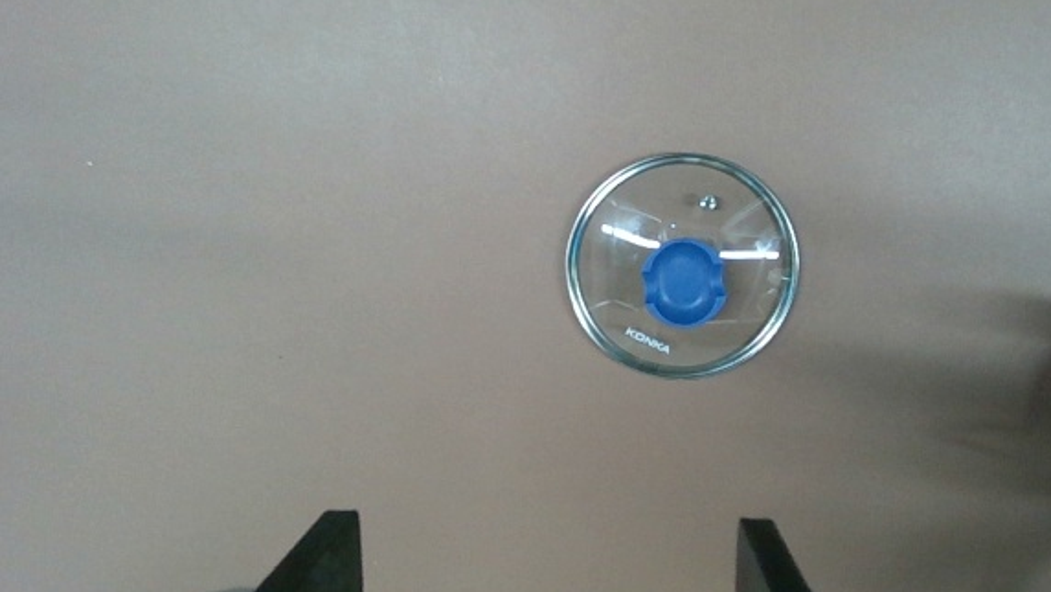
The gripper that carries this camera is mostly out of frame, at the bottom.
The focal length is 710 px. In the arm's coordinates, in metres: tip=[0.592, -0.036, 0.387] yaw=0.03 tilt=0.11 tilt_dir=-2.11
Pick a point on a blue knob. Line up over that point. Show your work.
Blue knob: at (684, 269)
Where the gripper would land: (611, 283)
Gap right in the image ≈ 0.053 m
Gap up in the image ≈ 0.018 m
Image right, in the arm's axes = (cos(yaw), sin(yaw)) = (cos(0.03), sin(0.03)) = (1.000, 0.030)
Image up, in the arm's axes = (-sin(yaw), cos(yaw)) = (-0.030, 1.000)
Move = gap right * image right + gap up * image up = 0.053 * (1.000, 0.030) + 0.018 * (-0.030, 1.000) = (0.052, 0.020) m
New position = tip + move = (0.592, -0.036) + (0.052, 0.020) = (0.644, -0.016) m
Length of the move = sqrt(0.052^2 + 0.020^2) = 0.056 m
Lined up to begin with (within 0.02 m)? 0.056 >= 0.02, so no
